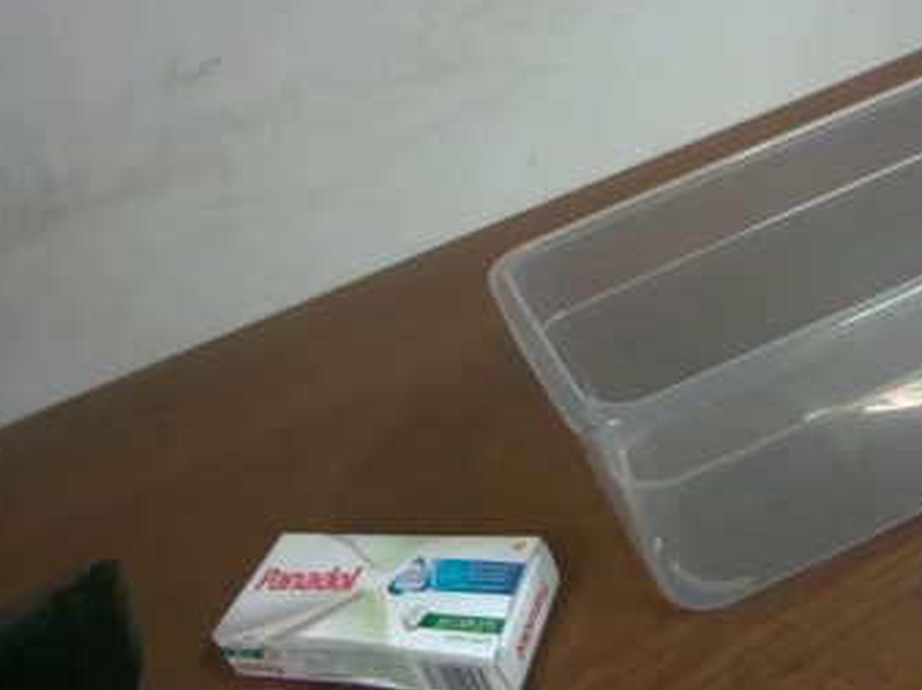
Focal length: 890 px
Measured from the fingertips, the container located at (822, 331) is 17.8 cm away.
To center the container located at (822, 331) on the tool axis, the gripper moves 7.2 cm right and 5.2 cm down.
